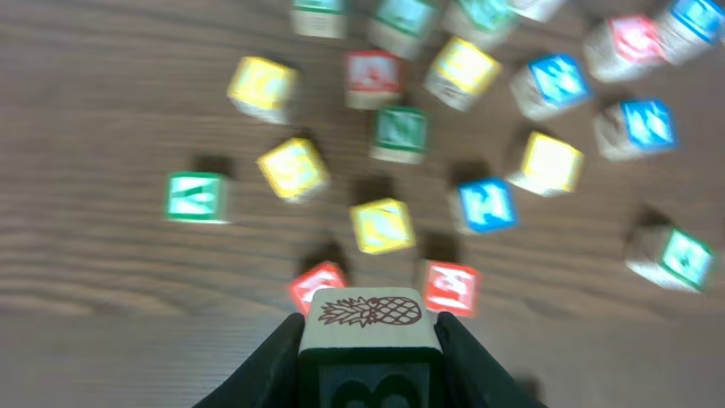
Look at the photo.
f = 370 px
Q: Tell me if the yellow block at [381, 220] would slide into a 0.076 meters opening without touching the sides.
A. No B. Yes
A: B. Yes
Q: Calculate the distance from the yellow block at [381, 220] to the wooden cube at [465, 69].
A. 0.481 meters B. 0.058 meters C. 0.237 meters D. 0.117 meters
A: D. 0.117 meters
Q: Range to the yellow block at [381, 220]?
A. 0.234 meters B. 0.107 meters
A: A. 0.234 meters
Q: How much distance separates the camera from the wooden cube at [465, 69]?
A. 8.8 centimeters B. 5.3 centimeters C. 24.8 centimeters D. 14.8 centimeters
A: C. 24.8 centimeters
